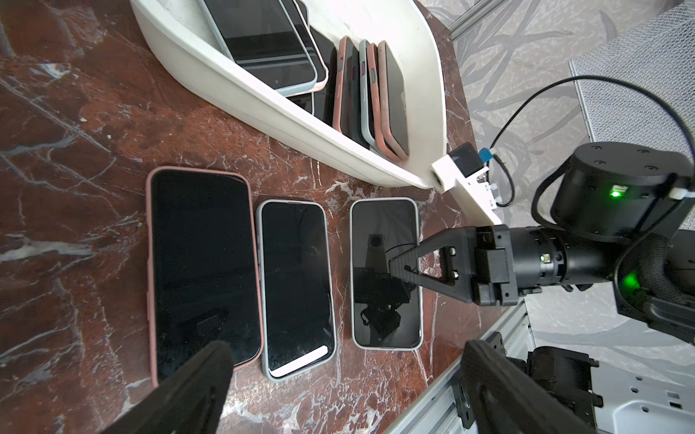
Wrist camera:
Q: Need to know if the spot at pixel (308, 209) is further from the camera than the spot at pixel (161, 405).
A: yes
Q: Guess how far the spot at pixel (288, 131) is from the lens.
A: 0.218 metres
Q: Work out how much farther the spot at pixel (442, 402) lies from the camera than the spot at pixel (163, 127) does.
A: 0.155 metres
Q: Depth to the spot at pixel (298, 278), please.
A: 0.234 metres
